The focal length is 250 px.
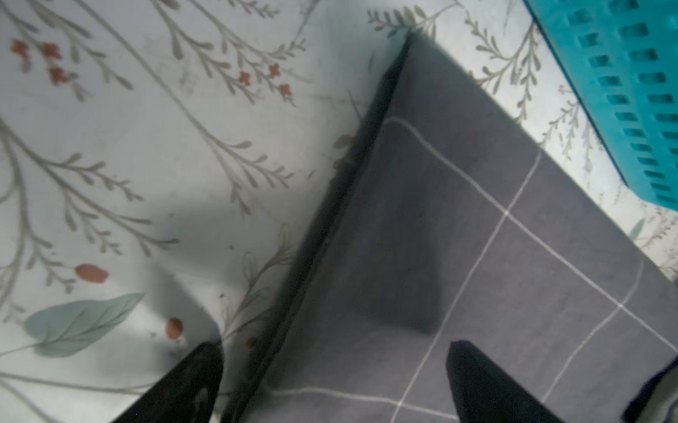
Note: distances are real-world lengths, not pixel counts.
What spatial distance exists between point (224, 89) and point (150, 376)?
9.9cm

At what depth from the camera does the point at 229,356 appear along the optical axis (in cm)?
9.8

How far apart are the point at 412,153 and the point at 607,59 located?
0.094 m

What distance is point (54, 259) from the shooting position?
0.074 meters

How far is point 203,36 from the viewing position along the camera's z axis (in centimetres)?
7.6

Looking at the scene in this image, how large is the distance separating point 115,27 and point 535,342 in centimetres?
20.6

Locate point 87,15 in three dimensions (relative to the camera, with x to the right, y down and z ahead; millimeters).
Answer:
(-69, -50, 66)

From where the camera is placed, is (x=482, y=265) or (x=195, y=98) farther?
(x=482, y=265)

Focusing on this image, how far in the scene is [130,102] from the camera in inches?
2.88

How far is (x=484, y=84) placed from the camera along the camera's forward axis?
11.2 cm

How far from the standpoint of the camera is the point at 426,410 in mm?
123

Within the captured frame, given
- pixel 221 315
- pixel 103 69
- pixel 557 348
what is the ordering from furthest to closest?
pixel 557 348
pixel 221 315
pixel 103 69

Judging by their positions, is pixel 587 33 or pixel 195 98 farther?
pixel 587 33

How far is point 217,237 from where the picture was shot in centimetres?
8.8

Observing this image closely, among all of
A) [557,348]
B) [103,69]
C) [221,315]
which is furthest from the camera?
[557,348]

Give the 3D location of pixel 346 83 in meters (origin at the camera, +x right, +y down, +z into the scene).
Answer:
(0.003, -0.044, 0.093)

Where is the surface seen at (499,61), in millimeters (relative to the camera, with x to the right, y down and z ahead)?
(70, -62, 113)

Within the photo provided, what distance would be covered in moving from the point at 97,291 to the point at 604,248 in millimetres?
223

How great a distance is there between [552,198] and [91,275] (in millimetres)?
180

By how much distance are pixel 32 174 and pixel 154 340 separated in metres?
0.061

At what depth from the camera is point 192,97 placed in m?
0.078

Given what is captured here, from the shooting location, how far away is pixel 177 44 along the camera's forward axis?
0.243ft

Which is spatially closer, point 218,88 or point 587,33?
point 218,88
